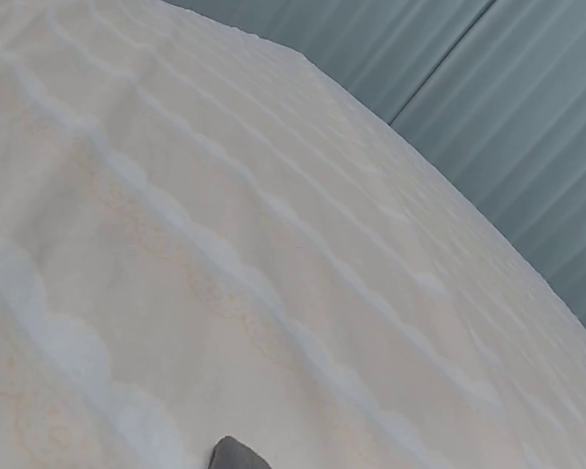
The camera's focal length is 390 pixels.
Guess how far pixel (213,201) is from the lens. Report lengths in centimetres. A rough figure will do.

19

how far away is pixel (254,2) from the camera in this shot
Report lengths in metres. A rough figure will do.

1.37

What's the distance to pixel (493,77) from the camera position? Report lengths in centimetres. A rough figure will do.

115

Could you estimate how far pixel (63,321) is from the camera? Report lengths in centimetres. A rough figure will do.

9

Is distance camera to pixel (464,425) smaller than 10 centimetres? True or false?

false

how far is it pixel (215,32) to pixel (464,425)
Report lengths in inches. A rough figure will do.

25

